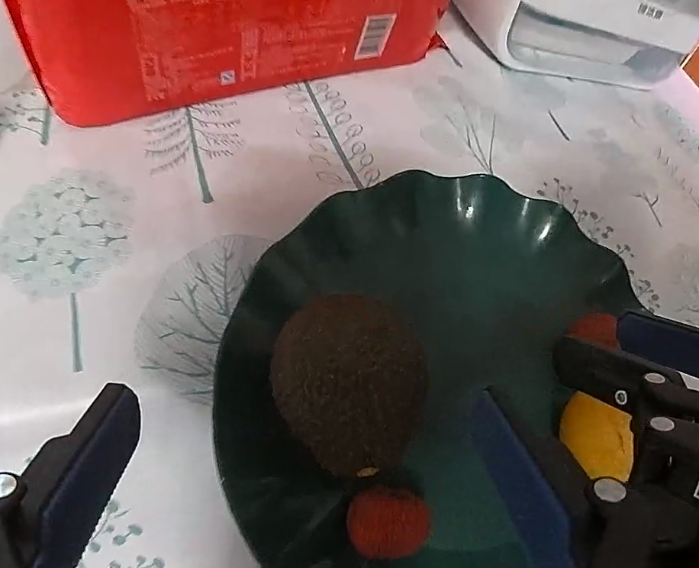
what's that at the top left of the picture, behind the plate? a red plastic package
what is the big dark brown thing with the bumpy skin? it looks like an avocado.
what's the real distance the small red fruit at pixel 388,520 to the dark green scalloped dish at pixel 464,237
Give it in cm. 15.0 centimeters
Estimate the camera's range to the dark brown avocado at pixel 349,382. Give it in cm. 15.9 centimeters
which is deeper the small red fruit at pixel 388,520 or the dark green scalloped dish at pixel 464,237 the dark green scalloped dish
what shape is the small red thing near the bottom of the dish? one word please round
